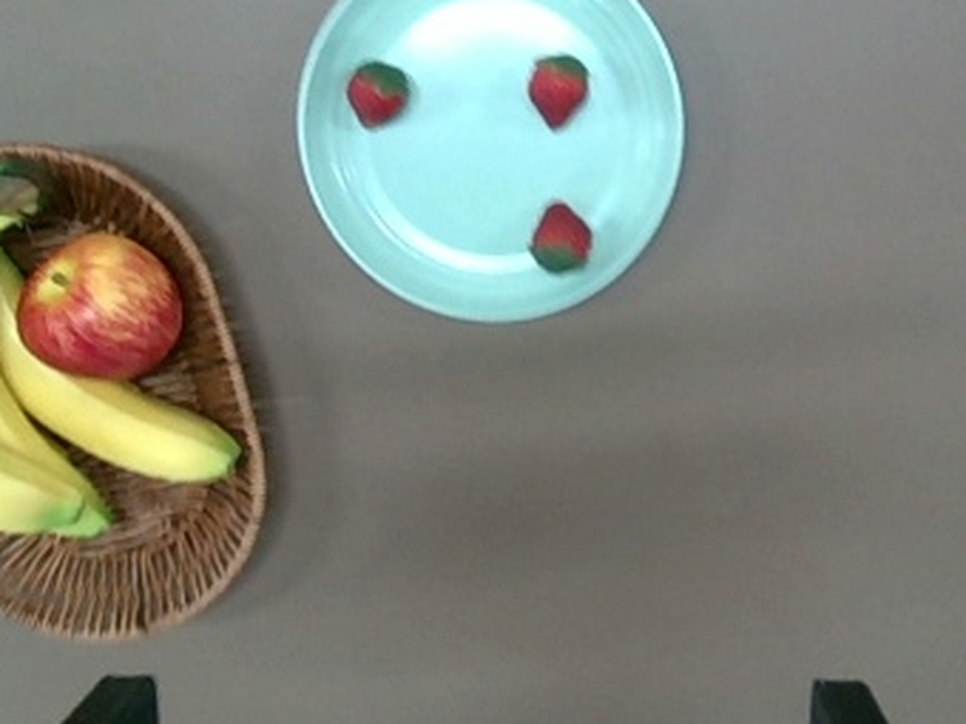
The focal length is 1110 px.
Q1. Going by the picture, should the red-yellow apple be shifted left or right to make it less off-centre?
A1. right

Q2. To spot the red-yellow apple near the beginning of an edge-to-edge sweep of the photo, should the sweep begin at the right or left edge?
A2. left

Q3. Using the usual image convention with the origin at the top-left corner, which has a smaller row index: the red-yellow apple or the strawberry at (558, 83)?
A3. the strawberry

